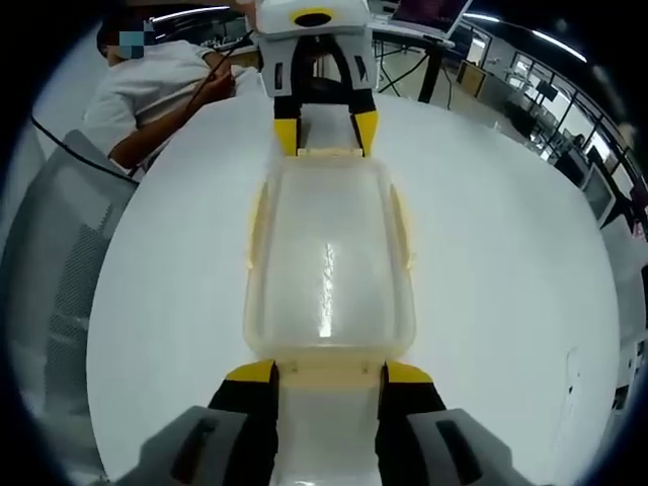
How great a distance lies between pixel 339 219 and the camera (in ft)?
0.512

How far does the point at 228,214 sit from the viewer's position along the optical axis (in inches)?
6.64

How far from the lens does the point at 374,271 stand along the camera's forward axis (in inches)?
5.39

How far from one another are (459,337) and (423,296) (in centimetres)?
4.3

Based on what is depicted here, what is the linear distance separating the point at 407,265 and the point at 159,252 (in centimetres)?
21.0

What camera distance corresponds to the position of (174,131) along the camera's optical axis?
387 millimetres

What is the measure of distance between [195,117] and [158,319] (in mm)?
350

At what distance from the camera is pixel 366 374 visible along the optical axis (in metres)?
0.106

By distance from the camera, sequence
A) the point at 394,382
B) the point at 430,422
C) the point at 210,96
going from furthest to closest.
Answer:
the point at 210,96
the point at 394,382
the point at 430,422

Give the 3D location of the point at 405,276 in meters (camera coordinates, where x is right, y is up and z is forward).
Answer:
(0.054, -0.012, 0.138)

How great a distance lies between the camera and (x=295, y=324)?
0.120 m

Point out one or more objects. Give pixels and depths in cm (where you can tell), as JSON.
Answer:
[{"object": "table", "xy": [506, 263], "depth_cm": 15.0}, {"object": "white shirt", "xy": [157, 86]}, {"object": "container", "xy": [329, 257], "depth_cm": 14.0}]

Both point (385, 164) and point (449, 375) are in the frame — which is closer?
point (449, 375)

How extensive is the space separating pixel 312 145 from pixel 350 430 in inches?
10.12

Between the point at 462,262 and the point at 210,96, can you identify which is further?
the point at 210,96

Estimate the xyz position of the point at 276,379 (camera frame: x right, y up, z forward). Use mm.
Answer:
(-25, -62, 95)

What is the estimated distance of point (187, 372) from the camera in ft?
0.371

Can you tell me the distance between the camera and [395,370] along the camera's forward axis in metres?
0.091
